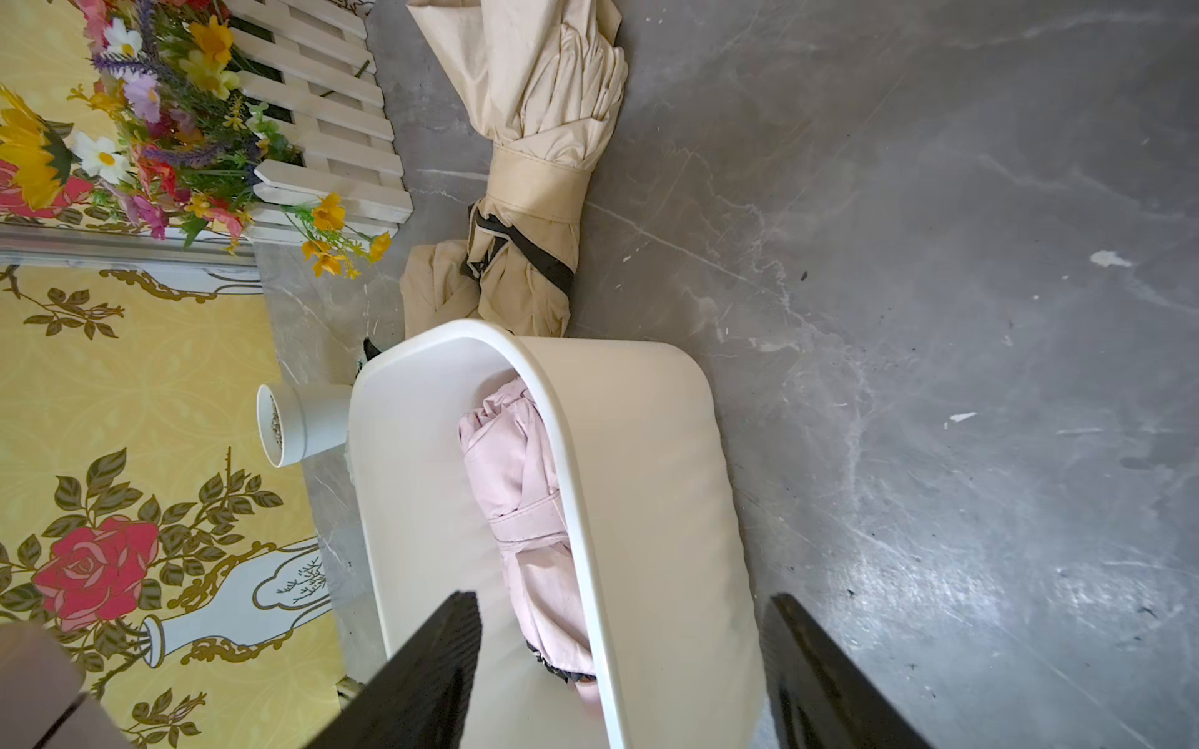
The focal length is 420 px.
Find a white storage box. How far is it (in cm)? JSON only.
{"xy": [622, 396], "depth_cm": 16.5}
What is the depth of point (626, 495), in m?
0.150
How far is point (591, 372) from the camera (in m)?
0.158
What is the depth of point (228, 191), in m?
0.323
